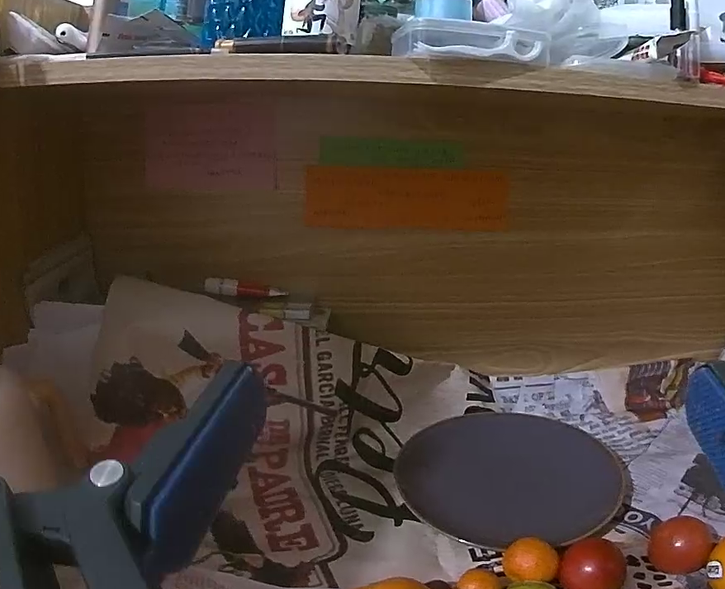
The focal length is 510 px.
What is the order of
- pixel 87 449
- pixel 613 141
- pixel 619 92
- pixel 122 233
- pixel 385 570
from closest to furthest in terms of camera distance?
1. pixel 619 92
2. pixel 385 570
3. pixel 87 449
4. pixel 613 141
5. pixel 122 233

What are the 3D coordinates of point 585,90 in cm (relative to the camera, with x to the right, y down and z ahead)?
(12.6, -11.7, 25.3)

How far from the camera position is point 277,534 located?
364 millimetres

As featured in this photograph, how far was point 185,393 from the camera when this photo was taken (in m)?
0.415

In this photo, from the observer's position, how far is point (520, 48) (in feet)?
0.811

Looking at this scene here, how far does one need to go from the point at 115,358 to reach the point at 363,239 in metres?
0.268

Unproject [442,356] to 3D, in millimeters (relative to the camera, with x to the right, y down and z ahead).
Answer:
(85, 68, 546)

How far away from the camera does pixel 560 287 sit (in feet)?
1.695

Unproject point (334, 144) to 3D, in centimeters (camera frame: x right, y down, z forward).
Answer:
(-3.1, -14.4, 47.9)

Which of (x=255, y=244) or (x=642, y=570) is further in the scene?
(x=255, y=244)

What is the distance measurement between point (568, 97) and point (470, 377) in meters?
0.326

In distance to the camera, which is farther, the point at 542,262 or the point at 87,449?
the point at 542,262

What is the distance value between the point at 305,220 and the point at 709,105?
14.90 inches

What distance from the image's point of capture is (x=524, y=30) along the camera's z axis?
244 millimetres

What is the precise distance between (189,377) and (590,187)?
16.96 inches

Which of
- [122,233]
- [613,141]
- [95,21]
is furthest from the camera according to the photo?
[122,233]

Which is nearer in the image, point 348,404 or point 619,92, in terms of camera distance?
point 619,92

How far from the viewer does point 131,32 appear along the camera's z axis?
279 mm

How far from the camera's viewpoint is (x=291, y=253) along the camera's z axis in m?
0.515

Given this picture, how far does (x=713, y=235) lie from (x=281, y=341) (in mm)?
489

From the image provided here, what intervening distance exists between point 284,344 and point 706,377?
13.93 inches

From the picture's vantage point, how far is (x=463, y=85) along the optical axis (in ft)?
0.840

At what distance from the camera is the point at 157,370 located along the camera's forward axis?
0.401 meters
